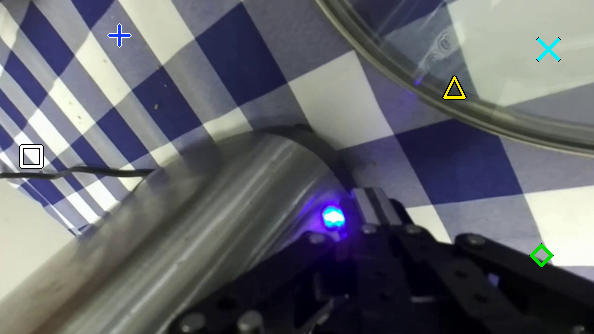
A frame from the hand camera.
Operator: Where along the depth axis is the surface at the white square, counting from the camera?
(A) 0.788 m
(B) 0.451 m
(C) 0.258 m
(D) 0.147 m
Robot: B
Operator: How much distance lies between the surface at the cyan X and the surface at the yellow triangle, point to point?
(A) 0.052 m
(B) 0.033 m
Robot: B
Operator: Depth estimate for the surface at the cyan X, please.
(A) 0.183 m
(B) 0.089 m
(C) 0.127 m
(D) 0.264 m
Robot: C
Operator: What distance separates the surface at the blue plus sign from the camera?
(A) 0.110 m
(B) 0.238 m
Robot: B
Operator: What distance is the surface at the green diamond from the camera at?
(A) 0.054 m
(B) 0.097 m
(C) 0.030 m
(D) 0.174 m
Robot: D
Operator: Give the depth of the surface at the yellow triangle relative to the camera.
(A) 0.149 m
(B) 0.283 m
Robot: A
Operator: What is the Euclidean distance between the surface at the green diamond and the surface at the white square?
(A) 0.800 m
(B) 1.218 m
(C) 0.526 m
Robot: C
